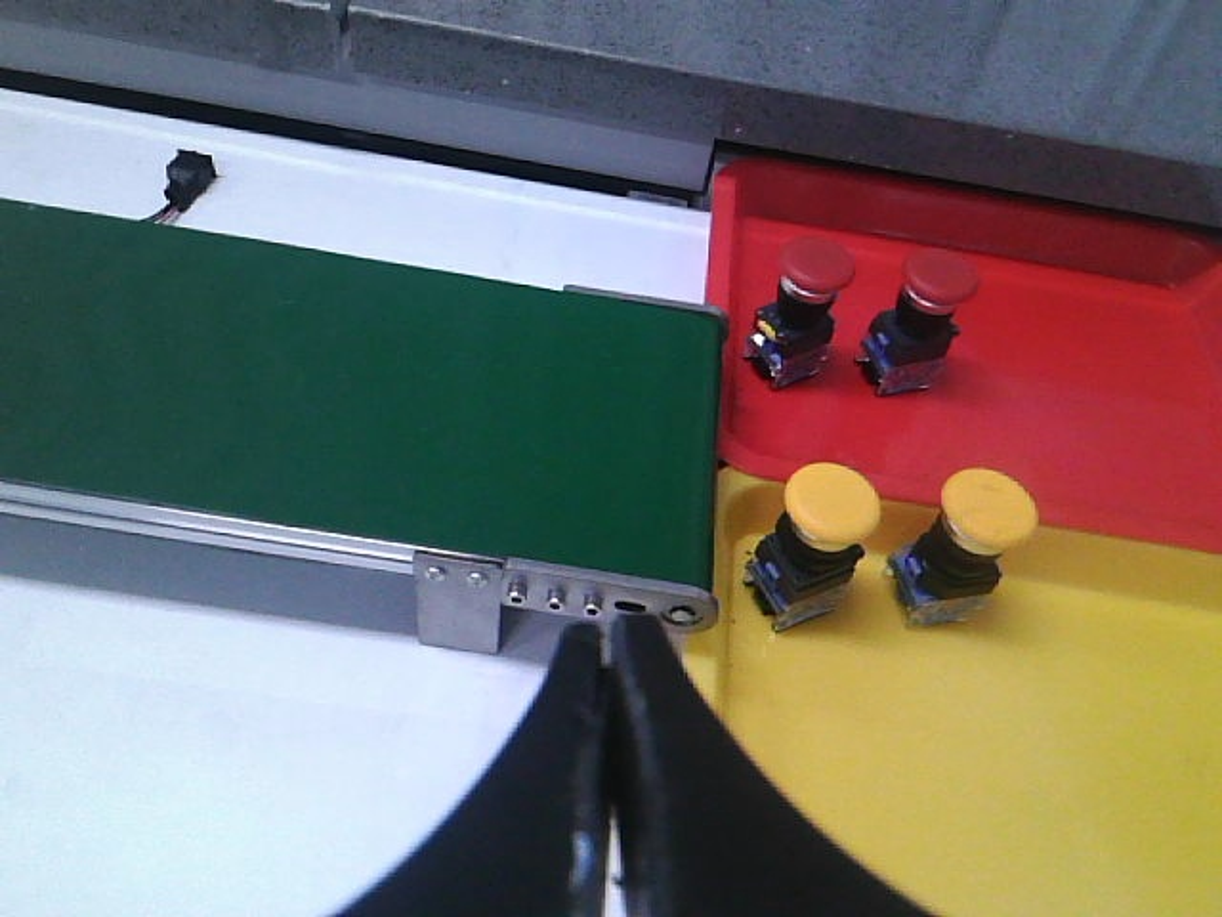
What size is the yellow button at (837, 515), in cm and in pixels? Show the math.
Actual span ≈ 3.6 cm
Edges: (812, 465), (852, 543)
Span in the image = √((852 - 812)² + (543 - 465)²) = 88 px
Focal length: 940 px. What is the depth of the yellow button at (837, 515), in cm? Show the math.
Distance = focal length · actual span / span in the image = 940 · 3.6 / 88 = 38.5 cm
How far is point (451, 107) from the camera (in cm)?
57.8
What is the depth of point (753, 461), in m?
0.431
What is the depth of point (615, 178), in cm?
60.6
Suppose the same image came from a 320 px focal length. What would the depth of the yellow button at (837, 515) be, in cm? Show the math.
Distance = focal length · actual span / span in the image = 320 · 3.6 / 88 = 13.1 cm
